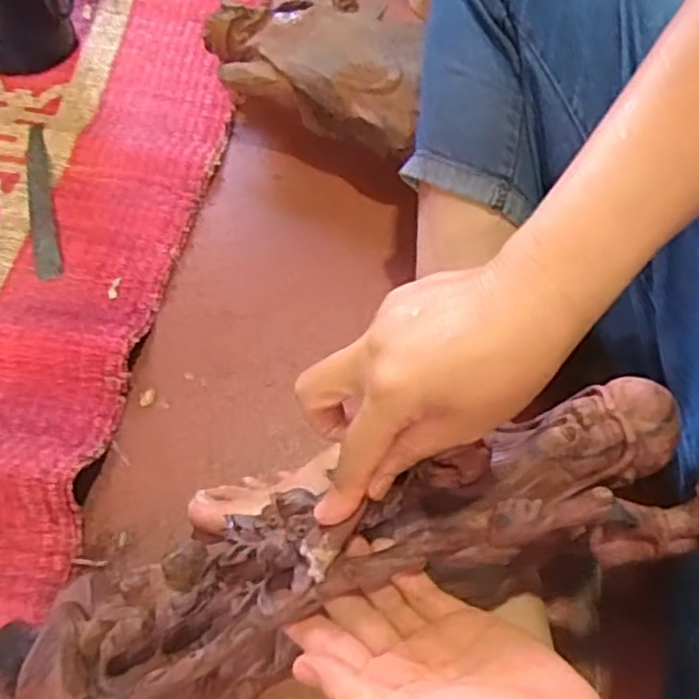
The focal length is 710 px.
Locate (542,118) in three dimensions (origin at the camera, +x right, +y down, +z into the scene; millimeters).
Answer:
(117, -140, 428)

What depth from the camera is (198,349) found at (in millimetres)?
555

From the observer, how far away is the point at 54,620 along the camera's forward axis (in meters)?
0.375

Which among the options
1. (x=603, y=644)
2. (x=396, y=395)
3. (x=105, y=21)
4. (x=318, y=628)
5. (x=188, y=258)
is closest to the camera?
(x=396, y=395)

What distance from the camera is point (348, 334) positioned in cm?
57.5

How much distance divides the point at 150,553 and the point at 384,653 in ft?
0.730

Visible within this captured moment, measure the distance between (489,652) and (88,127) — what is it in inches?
22.60

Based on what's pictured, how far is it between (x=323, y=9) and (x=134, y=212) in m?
0.246

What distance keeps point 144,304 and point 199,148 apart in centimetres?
17.1

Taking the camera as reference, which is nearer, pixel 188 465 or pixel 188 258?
pixel 188 465

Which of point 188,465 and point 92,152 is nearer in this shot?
point 188,465

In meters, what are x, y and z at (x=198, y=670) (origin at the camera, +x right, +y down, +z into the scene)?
(-0.071, 0.150, 0.330)

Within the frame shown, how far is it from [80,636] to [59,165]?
1.405 feet

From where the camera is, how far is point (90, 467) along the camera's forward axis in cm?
48.0

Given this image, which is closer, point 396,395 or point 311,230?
point 396,395

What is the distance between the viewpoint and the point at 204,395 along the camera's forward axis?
0.538m

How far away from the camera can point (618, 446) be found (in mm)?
342

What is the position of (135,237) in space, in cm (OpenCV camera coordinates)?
(-18.1, -9.5, 59.7)

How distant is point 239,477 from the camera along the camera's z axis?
0.510 metres

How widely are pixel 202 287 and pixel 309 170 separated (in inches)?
5.92

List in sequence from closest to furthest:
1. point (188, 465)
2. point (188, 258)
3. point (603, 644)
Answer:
point (603, 644) → point (188, 465) → point (188, 258)

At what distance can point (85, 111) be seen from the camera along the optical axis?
0.665m

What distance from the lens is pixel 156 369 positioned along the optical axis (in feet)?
1.773
